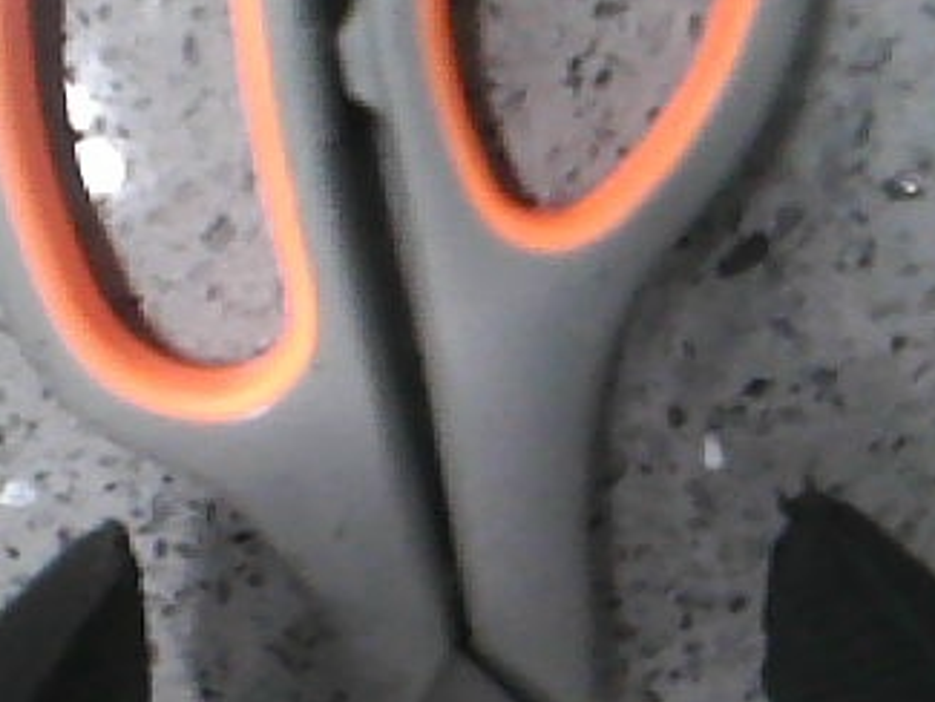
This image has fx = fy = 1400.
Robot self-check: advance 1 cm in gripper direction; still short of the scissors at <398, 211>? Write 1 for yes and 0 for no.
1
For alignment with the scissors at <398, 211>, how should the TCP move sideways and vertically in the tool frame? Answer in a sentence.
Lining up the fingers on the scissors at <398, 211> means moving them 1 cm to the left and 3 cm up.
